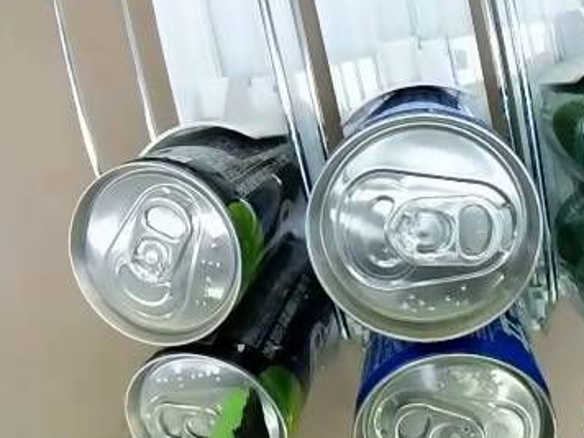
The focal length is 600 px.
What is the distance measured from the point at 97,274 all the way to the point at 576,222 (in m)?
0.17

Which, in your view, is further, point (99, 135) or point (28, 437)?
point (28, 437)

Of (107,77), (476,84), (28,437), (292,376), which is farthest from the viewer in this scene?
(28,437)

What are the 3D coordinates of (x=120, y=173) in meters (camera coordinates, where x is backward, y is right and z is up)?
(-0.158, -0.047, 0.012)

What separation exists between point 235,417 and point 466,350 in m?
0.06

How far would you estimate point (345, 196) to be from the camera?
126mm

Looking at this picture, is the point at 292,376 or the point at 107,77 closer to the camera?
the point at 292,376

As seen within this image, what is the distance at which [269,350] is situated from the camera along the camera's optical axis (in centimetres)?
17.6

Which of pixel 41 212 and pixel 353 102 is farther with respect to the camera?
pixel 41 212

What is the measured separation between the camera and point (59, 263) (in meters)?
0.32

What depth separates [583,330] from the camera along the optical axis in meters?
0.27

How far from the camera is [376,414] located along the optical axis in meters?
0.14

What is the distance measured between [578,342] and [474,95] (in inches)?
5.30

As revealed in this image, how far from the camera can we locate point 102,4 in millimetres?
272

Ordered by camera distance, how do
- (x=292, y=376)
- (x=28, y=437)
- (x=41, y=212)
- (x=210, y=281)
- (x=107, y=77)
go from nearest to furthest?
1. (x=210, y=281)
2. (x=292, y=376)
3. (x=107, y=77)
4. (x=41, y=212)
5. (x=28, y=437)

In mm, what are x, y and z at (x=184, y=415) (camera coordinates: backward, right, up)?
(-171, -33, -58)

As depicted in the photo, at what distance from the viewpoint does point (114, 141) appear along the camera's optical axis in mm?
289

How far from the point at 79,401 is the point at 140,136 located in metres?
0.17

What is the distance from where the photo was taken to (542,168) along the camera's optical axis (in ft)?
0.79

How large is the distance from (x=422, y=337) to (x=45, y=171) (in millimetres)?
243

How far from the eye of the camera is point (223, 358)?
0.16 metres

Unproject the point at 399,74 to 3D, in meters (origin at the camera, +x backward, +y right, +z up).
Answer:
(-0.245, 0.045, 0.062)
